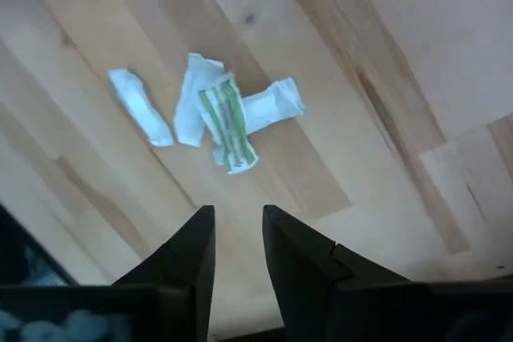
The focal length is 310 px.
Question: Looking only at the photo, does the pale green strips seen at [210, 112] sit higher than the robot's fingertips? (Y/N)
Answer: Y.

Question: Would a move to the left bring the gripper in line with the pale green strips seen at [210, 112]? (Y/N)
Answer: Y

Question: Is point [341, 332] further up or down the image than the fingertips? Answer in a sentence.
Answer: In the image, point [341, 332] appears further down.

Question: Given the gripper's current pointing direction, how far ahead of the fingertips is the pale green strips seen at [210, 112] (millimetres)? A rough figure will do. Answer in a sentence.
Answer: The gripper's remaining advance to be level with the pale green strips seen at [210, 112] is 84 mm.

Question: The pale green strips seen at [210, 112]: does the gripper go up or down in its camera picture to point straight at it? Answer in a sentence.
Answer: Aiming the end effector at the pale green strips seen at [210, 112] requires, in the camera image, a move up.

